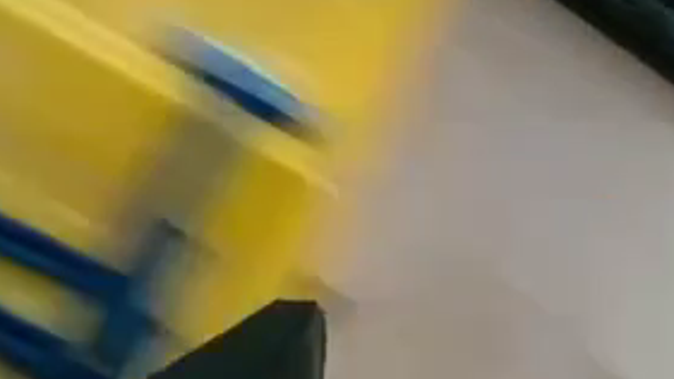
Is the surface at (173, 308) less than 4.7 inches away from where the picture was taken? No.
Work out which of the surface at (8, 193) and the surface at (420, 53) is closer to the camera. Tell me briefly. Pretty sure it's the surface at (8, 193).
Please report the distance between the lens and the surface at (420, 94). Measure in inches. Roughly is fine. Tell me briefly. 12 inches, roughly.
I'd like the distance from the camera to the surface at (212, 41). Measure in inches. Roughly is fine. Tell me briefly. Approximately 11 inches.
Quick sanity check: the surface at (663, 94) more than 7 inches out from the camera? Yes.
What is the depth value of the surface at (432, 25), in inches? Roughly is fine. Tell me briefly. The camera is 13 inches from the surface at (432, 25).
